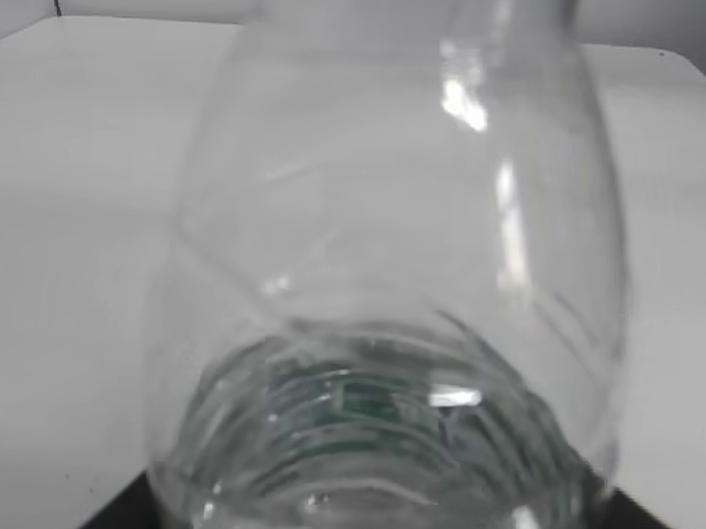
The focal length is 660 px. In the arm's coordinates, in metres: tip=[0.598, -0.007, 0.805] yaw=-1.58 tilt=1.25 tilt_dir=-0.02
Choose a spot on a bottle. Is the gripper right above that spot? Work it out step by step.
Bottle: at (392, 325)
Going straight down, the gripper lands: below the image
Offset right in the image ≈ 0.016 m
Offset up in the image ≈ 0.133 m
Image right, in the arm's axes = (cos(yaw), sin(yaw)) = (cos(-1.58), sin(-1.58)) = (-0.009, -1.000)
Image up, in the arm's axes = (-sin(yaw), cos(yaw)) = (1.000, -0.009)
Move = offset right × image right + offset up × image up = 0.016 × (-0.009, -1.000) + 0.133 × (1.000, -0.009) = (0.133, -0.017) m
New position = tip + move = (0.598, -0.007) + (0.133, -0.017) = (0.731, -0.024) m
Length of the move = √(0.133² + (-0.017)²) = 0.134 m
Lined up (within 0.02 m)? 0.134 ≥ 0.02, so no
